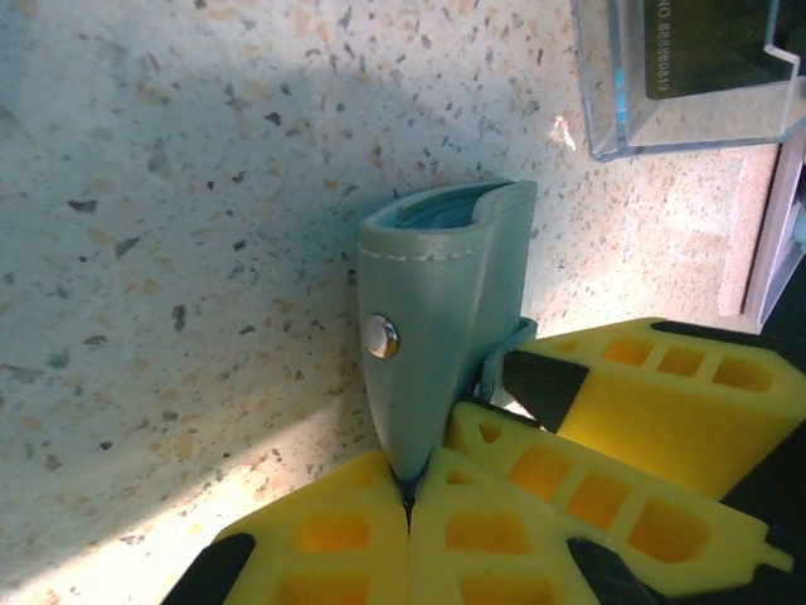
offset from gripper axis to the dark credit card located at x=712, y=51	Right 0.083 metres / up 0.074 metres.
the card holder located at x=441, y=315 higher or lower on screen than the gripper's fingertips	Higher.
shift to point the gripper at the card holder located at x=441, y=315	Right 0.004 metres / up 0.039 metres.
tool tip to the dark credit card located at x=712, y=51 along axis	0.086 metres.
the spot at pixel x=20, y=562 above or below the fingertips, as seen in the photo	Below.
